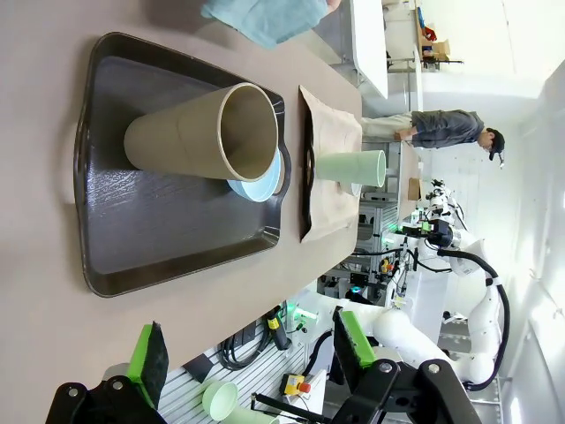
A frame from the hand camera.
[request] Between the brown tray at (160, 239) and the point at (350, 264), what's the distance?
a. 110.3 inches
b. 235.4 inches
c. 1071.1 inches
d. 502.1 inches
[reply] a. 110.3 inches
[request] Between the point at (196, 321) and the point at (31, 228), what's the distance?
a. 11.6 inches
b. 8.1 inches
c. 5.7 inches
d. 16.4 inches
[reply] a. 11.6 inches
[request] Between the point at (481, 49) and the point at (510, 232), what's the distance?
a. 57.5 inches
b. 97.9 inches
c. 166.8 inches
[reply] b. 97.9 inches
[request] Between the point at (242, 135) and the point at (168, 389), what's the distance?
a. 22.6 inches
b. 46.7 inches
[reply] a. 22.6 inches
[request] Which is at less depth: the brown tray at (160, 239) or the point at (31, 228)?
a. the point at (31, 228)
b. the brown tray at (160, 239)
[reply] a. the point at (31, 228)
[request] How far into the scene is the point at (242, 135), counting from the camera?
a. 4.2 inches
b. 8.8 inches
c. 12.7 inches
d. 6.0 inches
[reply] c. 12.7 inches
